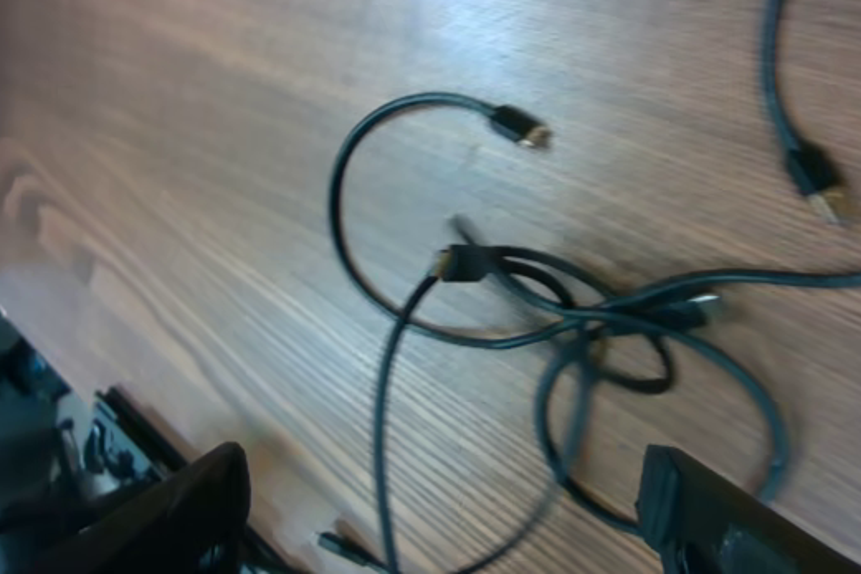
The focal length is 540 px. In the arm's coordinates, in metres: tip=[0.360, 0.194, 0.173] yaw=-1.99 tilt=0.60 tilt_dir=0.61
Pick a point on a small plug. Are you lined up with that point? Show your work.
Small plug: at (514, 124)
Where the gripper would land if lowered vertically: (651, 308)
Error right in the image ~ -0.071 m
Error up in the image ~ 0.088 m
Image right, in the arm's axes = (cos(yaw), sin(yaw)) = (cos(-1.99), sin(-1.99)) = (-0.407, -0.913)
Image up, in the arm's axes = (-sin(yaw), cos(yaw)) = (0.913, -0.407)
Move = error right * image right + error up * image up = -0.071 * (-0.407, -0.913) + 0.088 * (0.913, -0.407) = (0.109, 0.029) m
New position = tip + move = (0.360, 0.194) + (0.109, 0.029) = (0.469, 0.223) m
Distance to move = sqrt(0.109**2 + 0.029**2) = 0.113 m
Lined up (within 0.02 m)? 0.113 >= 0.02, so no
